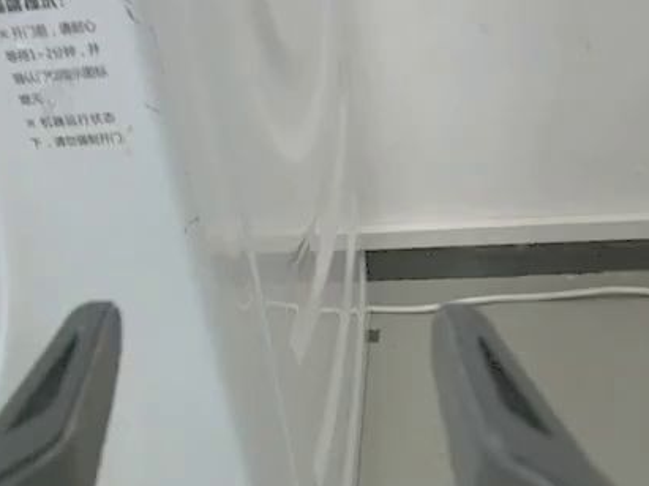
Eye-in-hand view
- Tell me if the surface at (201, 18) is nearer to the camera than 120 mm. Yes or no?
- No.
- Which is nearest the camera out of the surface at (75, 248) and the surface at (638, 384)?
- The surface at (75, 248).
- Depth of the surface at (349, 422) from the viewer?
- Roughly 630 mm.
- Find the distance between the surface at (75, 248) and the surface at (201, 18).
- Roughly 86 mm.
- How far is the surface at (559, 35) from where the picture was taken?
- Roughly 729 mm.
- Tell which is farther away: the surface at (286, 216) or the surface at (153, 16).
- The surface at (286, 216).
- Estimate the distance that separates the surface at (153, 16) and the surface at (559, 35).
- Roughly 591 mm.
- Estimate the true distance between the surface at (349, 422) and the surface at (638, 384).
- Roughly 283 mm.
